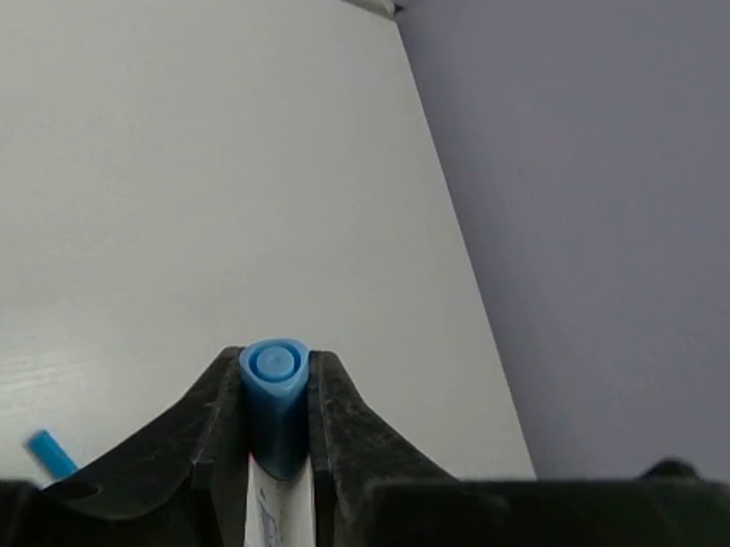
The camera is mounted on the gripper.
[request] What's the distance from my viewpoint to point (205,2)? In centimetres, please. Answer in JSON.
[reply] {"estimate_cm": 56.4}
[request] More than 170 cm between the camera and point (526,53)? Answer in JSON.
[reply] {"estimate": false}
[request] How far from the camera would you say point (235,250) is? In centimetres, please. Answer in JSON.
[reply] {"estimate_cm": 50.4}
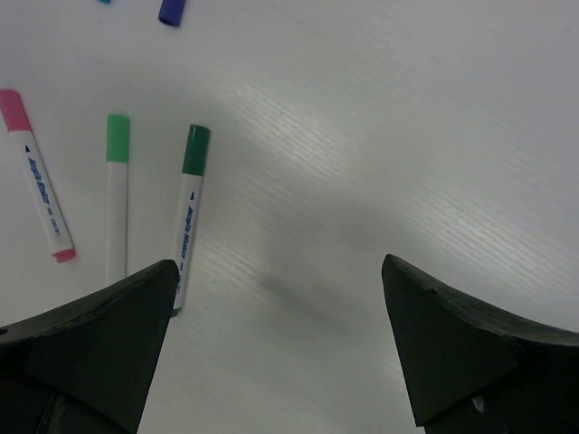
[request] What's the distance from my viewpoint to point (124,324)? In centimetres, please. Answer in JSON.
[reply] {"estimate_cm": 10.3}
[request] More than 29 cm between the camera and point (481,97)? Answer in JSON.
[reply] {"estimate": false}
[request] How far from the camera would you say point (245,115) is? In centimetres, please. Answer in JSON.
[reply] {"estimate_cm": 21.9}
